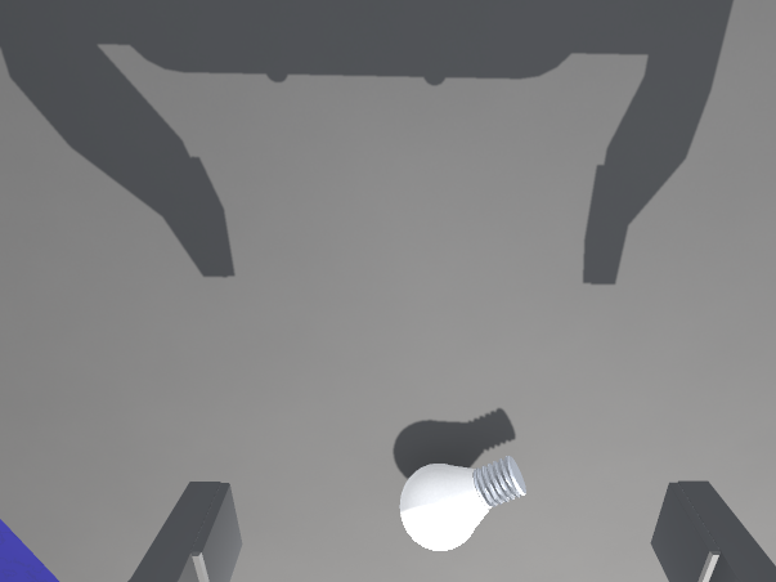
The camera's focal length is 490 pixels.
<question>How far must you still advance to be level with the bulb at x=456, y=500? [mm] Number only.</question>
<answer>36</answer>
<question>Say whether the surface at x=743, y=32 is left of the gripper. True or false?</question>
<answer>false</answer>
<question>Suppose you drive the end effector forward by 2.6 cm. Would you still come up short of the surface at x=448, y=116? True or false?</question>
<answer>true</answer>
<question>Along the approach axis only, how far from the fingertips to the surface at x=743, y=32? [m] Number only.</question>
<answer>0.055</answer>
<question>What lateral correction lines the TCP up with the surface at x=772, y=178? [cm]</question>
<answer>right: 9.4</answer>
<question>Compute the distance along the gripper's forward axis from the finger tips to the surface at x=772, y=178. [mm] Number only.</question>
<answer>55</answer>
